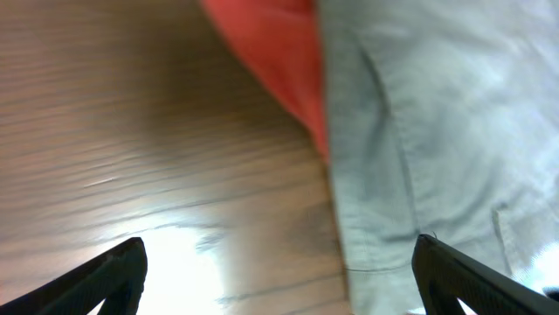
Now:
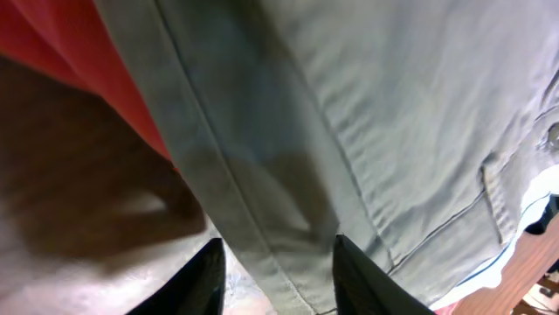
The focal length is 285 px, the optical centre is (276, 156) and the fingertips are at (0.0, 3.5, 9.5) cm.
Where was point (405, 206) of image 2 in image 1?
[436, 215]
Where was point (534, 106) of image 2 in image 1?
[548, 189]
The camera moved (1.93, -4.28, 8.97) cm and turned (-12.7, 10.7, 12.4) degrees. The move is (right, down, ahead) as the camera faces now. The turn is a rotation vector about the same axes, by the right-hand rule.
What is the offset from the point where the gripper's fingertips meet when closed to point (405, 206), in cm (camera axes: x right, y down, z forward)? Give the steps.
In image 1: (436, 215)
Lens distortion: small
With the camera's turn undone = (436, 215) rotated by (12.7, -10.7, -12.4) degrees = (373, 122)
Shift in y = 122 - 206 = -84 px
Pixels from centre = 122 - 156 = -34 px
Depth = (focal length * move down - pixels from centre * move ahead) / shift = (285 * (-4.28) - (-34) * 8.97) / (-84) = (-1219.8 - (-304.98)) / (-84) = -914.82 / (-84) = 10.9 cm
Right of the camera = (x - centre x) * depth / focal length = (405 - 276) * 10.9 / 285 = 4.9 cm
Down from the camera = (y - centre y) * depth / focal length = (206 - 156) * 10.9 / 285 = 1.9 cm
Offset = (right, down, depth) - fingertips = (4.9, 1.9, 10.9) - (0.0, 3.5, 9.5) = (4.9, -1.6, 1.4) cm
Is that point where the fingertips would close? no
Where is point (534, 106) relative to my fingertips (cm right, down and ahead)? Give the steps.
In image 1: (548, 189)
Lens distortion: small
With the camera's turn undone = (548, 189) rotated by (12.7, -10.7, -12.4) degrees = (459, 79)
Shift in x = 459 - 534 = -75 px
Pixels from centre = 459 - 276 = 183 px
Depth = (focal length * move right - pixels from centre * move ahead) / shift = (285 * 1.93 - 183 * 8.97) / (-75) = (550.05 - 1641.51) / (-75) = -1091.46 / (-75) = 14.6 cm
Right of the camera ~ 13.4 cm
Down from the camera ~ -2.6 cm
Offset = (right, down, depth) - fingertips = (13.4, -2.6, 14.6) - (0.0, 3.5, 9.5) = (13.4, -6.1, 5.1) cm
Is that point where the fingertips would close? no
